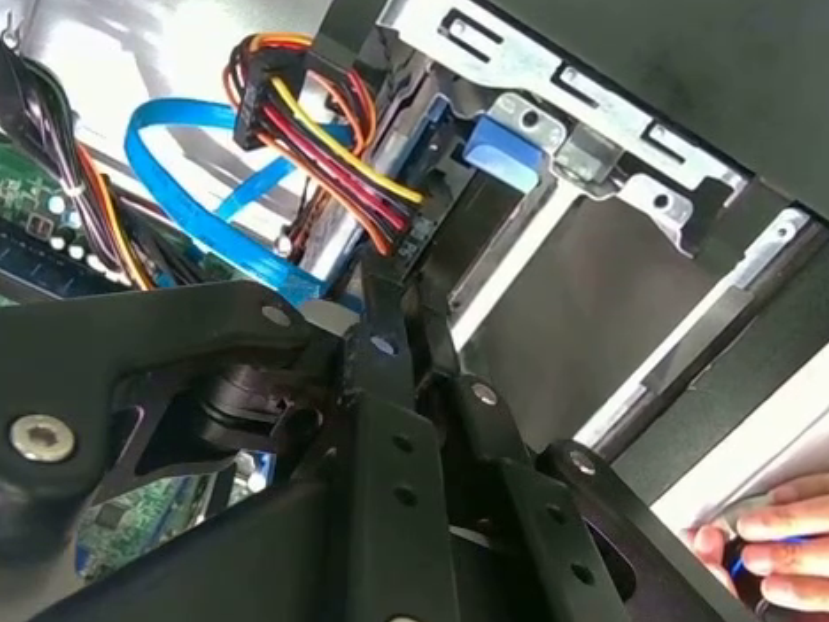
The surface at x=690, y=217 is 0.164 m above the tabletop.
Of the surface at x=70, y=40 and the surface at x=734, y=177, the surface at x=734, y=177 is higher.
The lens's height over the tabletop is 0.317 m.
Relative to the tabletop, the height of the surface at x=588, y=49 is 0.178 m.
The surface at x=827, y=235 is 0.176 m above the tabletop.
